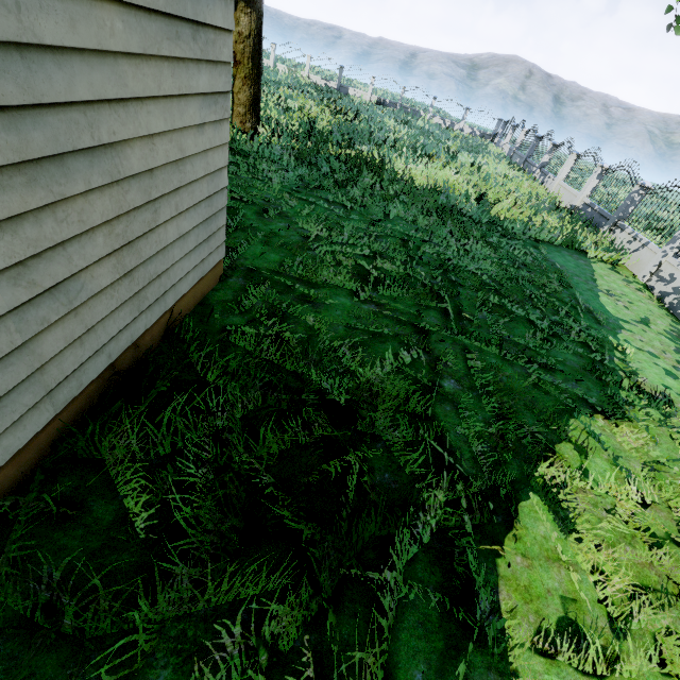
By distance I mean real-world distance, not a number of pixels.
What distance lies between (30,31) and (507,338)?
6.30 meters

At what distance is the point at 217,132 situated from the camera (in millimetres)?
3688

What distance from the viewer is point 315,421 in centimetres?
350

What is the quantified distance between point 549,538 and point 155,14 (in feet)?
17.8

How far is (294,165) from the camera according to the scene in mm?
10648

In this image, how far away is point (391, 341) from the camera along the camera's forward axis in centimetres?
504

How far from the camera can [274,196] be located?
328 inches

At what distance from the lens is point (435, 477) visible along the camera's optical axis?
3.48 meters

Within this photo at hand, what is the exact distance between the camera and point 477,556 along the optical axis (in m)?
2.99

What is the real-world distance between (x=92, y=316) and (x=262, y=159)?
9.37 meters

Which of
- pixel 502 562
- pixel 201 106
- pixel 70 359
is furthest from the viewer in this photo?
pixel 201 106

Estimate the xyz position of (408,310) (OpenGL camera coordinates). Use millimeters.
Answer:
(1176, 501, -5832)

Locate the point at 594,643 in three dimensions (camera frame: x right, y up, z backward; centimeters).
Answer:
(195, -232, -260)

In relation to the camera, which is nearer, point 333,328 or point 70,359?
point 70,359

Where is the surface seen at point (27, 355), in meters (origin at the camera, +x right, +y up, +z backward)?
(-2.03, -0.10, -2.20)

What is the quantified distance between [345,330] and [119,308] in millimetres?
2831

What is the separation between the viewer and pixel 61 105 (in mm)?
1928

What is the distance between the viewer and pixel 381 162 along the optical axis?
12.9 meters

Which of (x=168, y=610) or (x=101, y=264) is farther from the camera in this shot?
(x=101, y=264)

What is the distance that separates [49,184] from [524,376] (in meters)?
5.76

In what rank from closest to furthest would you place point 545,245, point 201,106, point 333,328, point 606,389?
point 201,106 → point 333,328 → point 606,389 → point 545,245

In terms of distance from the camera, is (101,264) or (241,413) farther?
(241,413)

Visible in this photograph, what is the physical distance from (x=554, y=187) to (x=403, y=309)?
1757 cm
